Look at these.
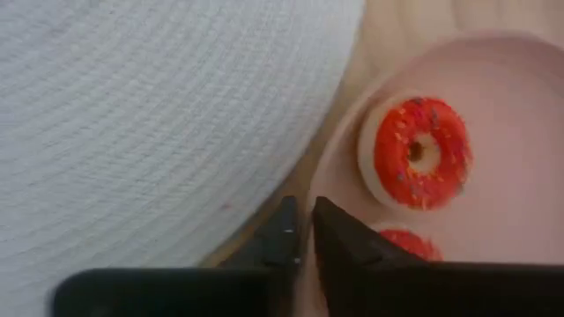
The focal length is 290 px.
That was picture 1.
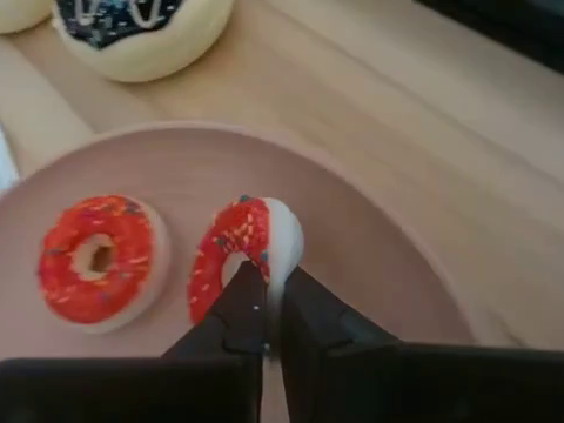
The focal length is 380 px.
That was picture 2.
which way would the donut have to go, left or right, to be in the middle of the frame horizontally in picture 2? right
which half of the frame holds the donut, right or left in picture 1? right
